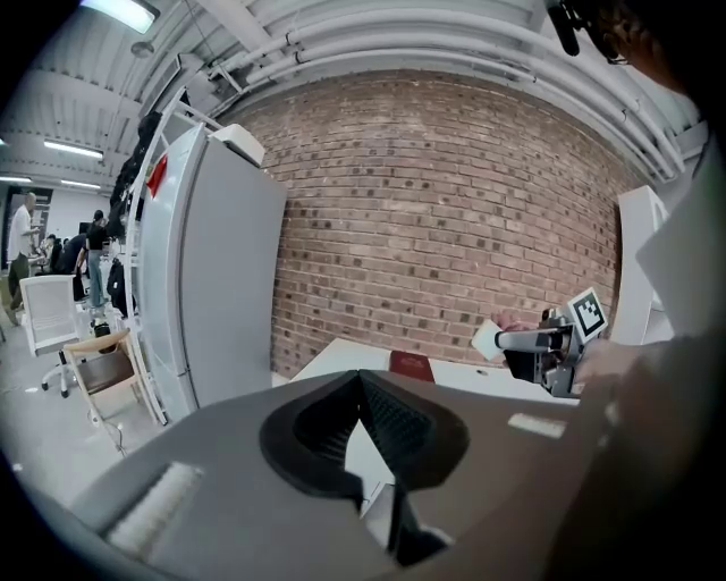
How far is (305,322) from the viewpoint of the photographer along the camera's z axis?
936 mm

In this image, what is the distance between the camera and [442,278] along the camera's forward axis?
754mm

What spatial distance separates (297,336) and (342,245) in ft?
1.913

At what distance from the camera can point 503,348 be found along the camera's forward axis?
0.192 m

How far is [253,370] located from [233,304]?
16.38 inches

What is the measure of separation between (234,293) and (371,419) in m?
0.776

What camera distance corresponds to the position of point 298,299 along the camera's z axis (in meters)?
0.934

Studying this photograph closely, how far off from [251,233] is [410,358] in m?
0.879

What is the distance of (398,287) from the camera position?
2.638ft

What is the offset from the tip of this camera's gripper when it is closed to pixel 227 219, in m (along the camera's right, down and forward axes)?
(-0.517, -0.318, 0.420)

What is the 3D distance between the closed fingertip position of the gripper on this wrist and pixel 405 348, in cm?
78.3

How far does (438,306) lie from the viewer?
768mm

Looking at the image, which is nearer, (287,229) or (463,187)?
(463,187)

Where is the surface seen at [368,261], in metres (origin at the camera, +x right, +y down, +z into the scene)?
(0.035, -0.133, 0.828)

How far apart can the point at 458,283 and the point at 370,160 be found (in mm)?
773

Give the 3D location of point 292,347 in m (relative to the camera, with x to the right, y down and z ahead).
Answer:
(-0.421, 0.363, 0.976)

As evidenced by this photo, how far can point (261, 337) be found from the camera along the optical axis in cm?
84.4

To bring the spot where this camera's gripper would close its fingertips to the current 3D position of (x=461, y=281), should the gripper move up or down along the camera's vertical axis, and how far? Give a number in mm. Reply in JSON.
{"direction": "up", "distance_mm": 85}

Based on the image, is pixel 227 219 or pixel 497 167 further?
pixel 497 167

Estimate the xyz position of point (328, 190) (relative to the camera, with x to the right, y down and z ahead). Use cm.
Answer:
(-17.6, -53.7, 84.7)

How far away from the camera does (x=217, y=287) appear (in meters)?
0.549

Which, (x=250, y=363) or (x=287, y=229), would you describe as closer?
(x=250, y=363)

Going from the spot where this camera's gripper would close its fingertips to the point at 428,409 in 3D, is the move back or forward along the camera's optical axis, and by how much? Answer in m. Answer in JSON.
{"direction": "back", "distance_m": 0.055}

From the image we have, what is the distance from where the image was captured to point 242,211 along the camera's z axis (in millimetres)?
586

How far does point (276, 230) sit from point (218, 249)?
343mm
